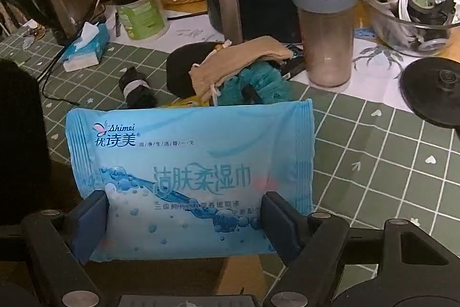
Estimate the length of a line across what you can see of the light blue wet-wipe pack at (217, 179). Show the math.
Actual size: about 10.3 cm
Edges: (77, 185), (311, 176)
Size in the image = sqrt((311 - 77)^2 + (185 - 176)^2) = 234 px
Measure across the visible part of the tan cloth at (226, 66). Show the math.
Actual size: about 11.5 cm
Edges: (193, 84), (278, 41)
Size in the image = sqrt((278 - 193)^2 + (84 - 41)^2) = 95 px
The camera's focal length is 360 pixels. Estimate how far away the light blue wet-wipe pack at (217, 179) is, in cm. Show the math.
Depth = focal length * actual size / size in the image = 360 * 10.3 / 234 = 15.8 cm
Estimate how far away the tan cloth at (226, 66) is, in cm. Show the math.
Depth = focal length * actual size / size in the image = 360 * 11.5 / 95 = 43.6 cm
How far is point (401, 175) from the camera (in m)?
0.369
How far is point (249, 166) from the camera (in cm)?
15.0
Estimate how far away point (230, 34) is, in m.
0.559
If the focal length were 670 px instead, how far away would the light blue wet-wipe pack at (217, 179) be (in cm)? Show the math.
Depth = focal length * actual size / size in the image = 670 * 10.3 / 234 = 29.5 cm
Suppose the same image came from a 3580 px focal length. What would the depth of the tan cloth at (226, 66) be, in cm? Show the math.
Depth = focal length * actual size / size in the image = 3580 * 11.5 / 95 = 433.4 cm
